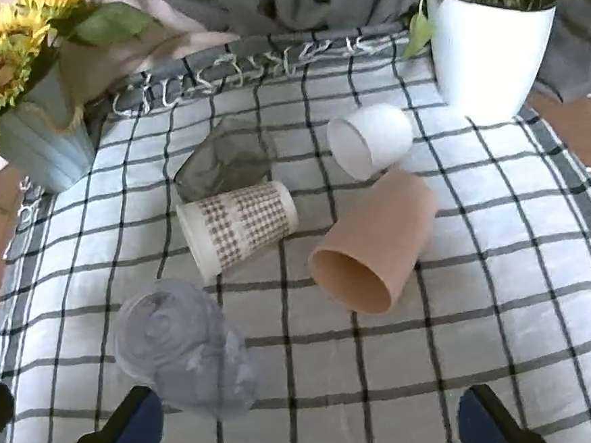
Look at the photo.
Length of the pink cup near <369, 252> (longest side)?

Maybe 121 mm.

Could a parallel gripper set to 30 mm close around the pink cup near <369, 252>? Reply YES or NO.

NO.

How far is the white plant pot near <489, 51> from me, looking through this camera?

Estimated at 340 mm.

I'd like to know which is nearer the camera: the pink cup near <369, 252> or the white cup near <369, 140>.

It's the pink cup.

